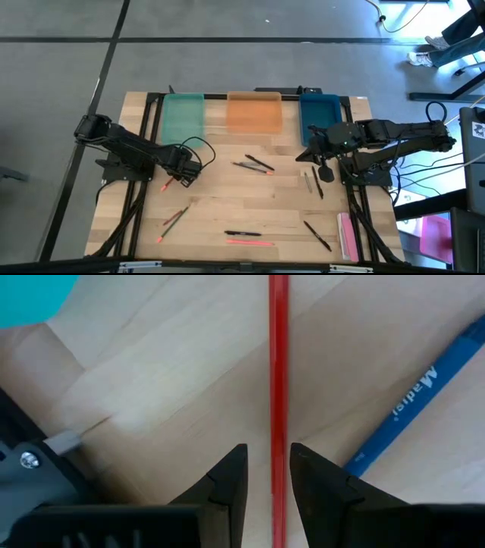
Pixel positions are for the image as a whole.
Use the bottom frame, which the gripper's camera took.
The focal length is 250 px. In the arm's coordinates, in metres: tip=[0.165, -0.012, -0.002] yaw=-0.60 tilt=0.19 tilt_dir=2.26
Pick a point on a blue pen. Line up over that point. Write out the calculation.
Blue pen: at (413, 405)
Where the gripper would land: (269, 446)
Gap right in the picture: about 0.057 m
Gap up in the picture: about 0.025 m
Picture right, in the arm's axes = (cos(yaw), sin(yaw)) = (cos(-0.60), sin(-0.60)) = (0.825, -0.565)
Picture up, in the arm's axes = (-sin(yaw), cos(yaw)) = (0.565, 0.825)
Move = gap right * picture right + gap up * picture up = 0.057 * (0.825, -0.565) + 0.025 * (0.565, 0.825) = (0.061, -0.012) m
Goal = tip + move = (0.165, -0.012) + (0.061, -0.012) = (0.226, -0.024) m
Length of the move = sqrt(0.061^2 + (-0.012)^2) = 0.062 m
Lined up before the move (within 0.02 m)? 0.062 >= 0.02, so no
